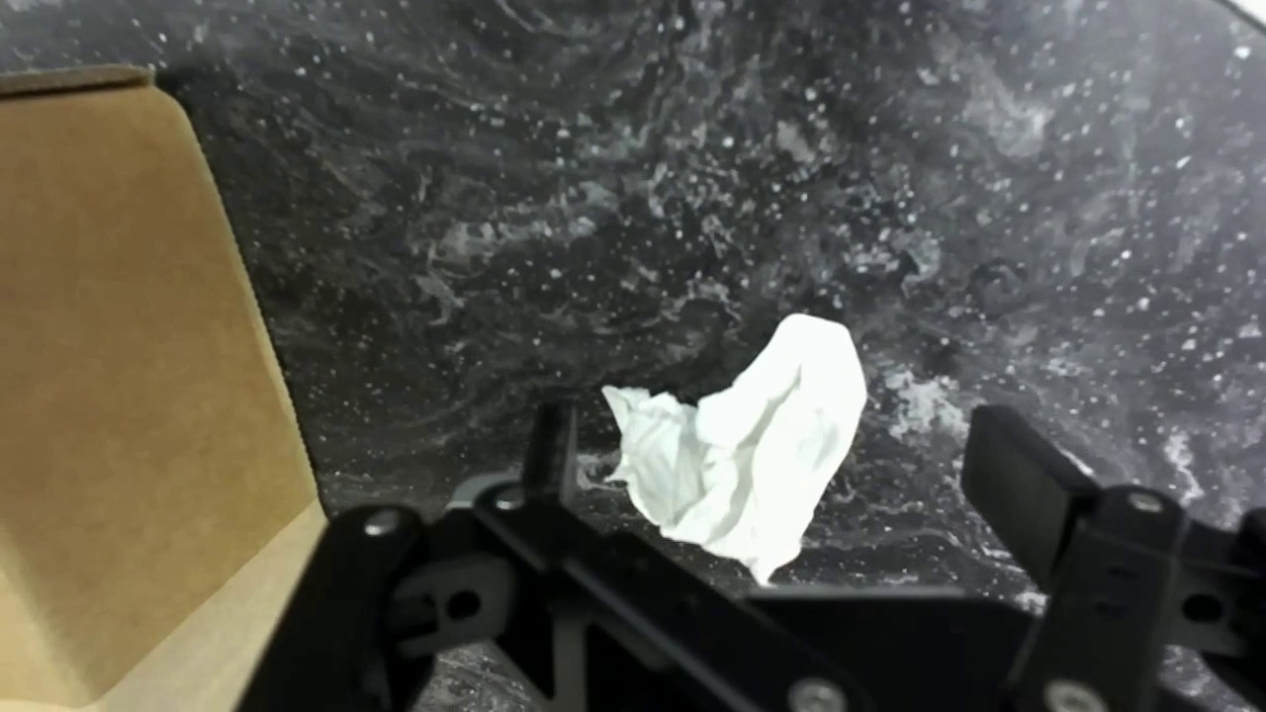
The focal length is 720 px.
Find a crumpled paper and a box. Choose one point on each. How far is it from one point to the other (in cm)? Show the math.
Crumpled paper: at (747, 446), depth ≈ 15.7 cm
Box: at (130, 326), depth ≈ 16.2 cm
Difference in the image plane ≈ 14.0 cm
Depth difference = 16.2 - 15.7 = 0.5 cm
Straight-line distance = √(difference in the image plane² + depth difference²) = √(14.0² + 0.5²) = 14.0 cm
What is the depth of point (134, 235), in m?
0.164
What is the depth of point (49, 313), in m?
0.145
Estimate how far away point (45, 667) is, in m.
0.148
